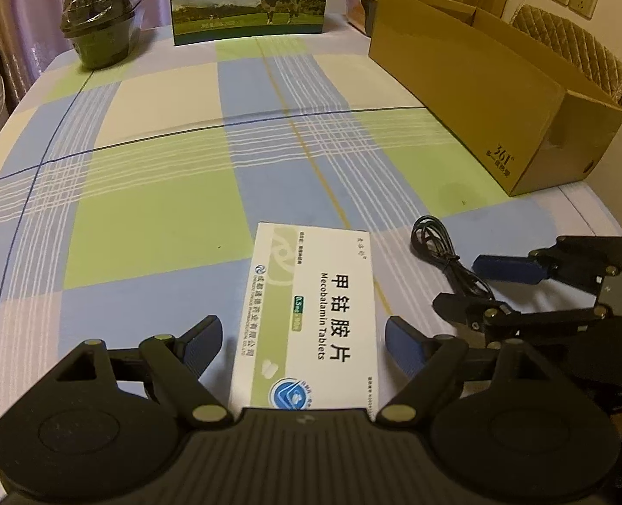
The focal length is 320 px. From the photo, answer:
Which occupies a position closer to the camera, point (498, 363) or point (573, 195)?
point (498, 363)

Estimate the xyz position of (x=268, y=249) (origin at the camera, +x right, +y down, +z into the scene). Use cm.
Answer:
(-2.6, -0.2, 20.1)

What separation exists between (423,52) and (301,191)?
263 millimetres

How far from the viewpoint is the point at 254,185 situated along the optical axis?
0.26m

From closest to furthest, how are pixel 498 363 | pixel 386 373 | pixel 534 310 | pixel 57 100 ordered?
pixel 498 363, pixel 386 373, pixel 534 310, pixel 57 100

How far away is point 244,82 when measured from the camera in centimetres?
36.4

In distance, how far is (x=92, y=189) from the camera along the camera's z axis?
0.24m

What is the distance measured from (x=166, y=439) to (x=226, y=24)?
1.931ft

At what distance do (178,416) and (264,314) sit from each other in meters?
0.11

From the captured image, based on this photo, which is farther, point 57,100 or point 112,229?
point 57,100

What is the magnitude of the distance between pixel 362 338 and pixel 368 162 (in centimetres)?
18.0

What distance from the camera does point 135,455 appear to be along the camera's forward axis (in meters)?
0.04

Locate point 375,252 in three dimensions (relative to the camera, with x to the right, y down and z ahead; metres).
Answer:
(0.046, 0.000, 0.229)

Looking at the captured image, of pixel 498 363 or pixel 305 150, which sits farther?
pixel 305 150

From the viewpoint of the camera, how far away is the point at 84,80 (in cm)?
36.6

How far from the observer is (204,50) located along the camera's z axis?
428 mm

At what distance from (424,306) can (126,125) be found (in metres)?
0.35

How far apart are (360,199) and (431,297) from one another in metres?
0.10

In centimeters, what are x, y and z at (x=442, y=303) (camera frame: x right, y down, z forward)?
(8.5, 3.3, 19.5)

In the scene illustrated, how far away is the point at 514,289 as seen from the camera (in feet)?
0.72

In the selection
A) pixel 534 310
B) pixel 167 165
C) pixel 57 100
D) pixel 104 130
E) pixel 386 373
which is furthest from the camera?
pixel 57 100

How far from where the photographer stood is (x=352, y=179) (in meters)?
0.27

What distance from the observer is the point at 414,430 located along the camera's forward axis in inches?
2.29
